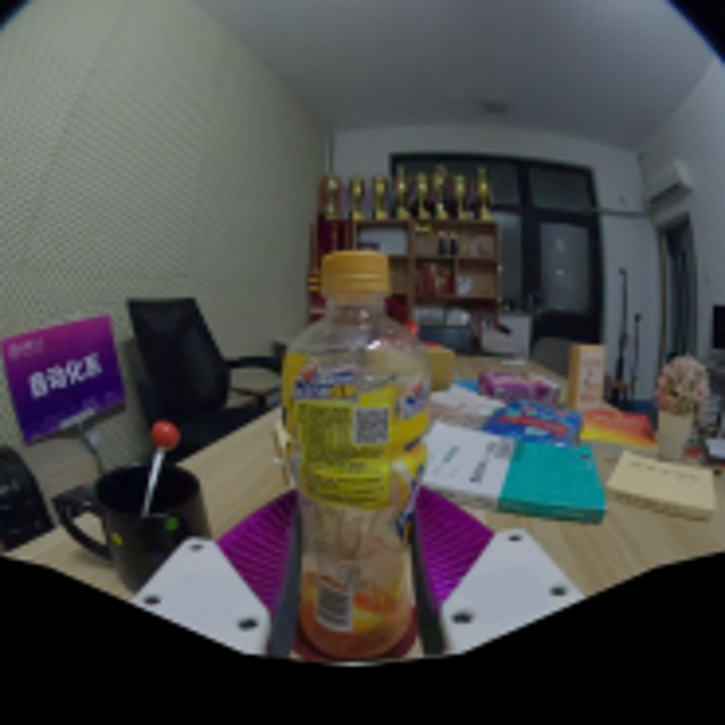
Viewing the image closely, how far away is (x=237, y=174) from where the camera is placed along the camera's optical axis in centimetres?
198.3

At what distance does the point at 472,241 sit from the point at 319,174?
172.0 centimetres

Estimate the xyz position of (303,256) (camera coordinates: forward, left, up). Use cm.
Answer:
(319.2, 56.7, 102.7)

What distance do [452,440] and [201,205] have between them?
6.455 ft

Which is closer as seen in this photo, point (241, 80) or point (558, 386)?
point (558, 386)

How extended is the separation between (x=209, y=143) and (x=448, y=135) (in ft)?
8.59

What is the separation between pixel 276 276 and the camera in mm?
2742

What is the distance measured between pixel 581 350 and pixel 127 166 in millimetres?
1928

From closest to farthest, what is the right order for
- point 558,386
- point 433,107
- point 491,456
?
point 491,456, point 558,386, point 433,107

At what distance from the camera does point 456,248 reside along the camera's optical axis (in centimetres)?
305.3

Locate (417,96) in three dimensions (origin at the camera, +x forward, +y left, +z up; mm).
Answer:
(2507, -548, 2542)

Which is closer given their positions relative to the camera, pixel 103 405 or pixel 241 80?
pixel 103 405

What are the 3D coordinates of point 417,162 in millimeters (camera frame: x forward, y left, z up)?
(3203, -603, 2137)

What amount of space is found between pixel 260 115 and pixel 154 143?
1122 mm

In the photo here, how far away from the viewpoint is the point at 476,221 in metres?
2.92

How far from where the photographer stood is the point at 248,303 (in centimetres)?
241.2

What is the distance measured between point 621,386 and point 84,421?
4.04m

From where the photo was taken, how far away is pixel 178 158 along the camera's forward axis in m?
1.45

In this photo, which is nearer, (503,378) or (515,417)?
(515,417)

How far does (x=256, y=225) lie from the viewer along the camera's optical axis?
2340 mm

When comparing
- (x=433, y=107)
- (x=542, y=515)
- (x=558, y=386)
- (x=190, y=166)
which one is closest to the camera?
(x=542, y=515)

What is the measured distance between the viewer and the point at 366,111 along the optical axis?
2846 millimetres

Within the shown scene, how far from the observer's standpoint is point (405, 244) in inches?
126.59
